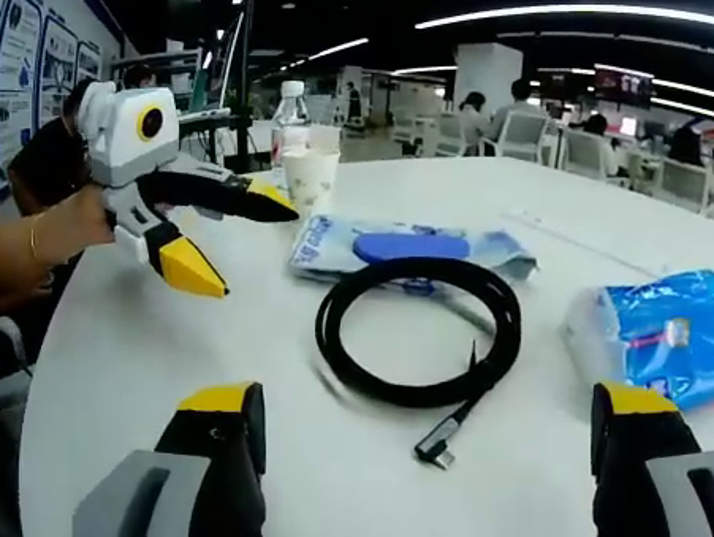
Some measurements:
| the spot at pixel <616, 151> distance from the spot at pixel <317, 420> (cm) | 341.6 |
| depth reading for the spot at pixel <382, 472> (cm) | 12.9 |
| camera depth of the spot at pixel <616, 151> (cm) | 228.8 |
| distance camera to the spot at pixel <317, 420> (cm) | 15.8 |
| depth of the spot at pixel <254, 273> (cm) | 30.0 |
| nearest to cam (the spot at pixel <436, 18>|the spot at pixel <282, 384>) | spot at pixel <282, 384> |
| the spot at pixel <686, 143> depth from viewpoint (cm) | 163.6 |
